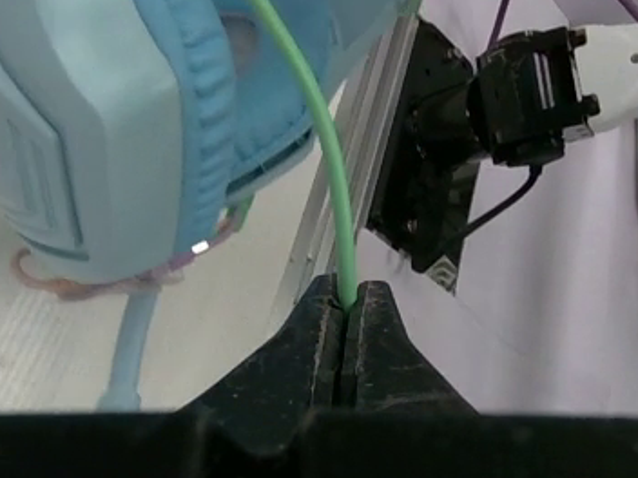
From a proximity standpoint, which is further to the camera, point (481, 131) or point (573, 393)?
point (573, 393)

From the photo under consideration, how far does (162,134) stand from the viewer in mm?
181

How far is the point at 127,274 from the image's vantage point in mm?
216

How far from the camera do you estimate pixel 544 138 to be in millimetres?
462

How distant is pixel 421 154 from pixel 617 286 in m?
0.37

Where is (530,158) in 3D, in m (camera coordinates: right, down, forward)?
(0.145, -0.055, 0.476)

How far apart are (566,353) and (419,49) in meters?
0.33

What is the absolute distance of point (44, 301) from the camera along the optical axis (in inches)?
13.85

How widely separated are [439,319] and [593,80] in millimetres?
217

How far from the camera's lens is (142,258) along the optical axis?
212 mm

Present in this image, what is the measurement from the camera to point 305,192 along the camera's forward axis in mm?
478

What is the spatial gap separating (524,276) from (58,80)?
55.5cm

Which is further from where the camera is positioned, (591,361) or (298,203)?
(591,361)

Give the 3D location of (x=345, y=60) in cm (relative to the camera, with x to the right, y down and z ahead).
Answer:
(1.2, -7.6, 30.1)

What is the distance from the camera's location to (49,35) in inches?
6.38

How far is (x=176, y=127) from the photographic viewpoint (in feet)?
0.60

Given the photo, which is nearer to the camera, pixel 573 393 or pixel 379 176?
pixel 379 176
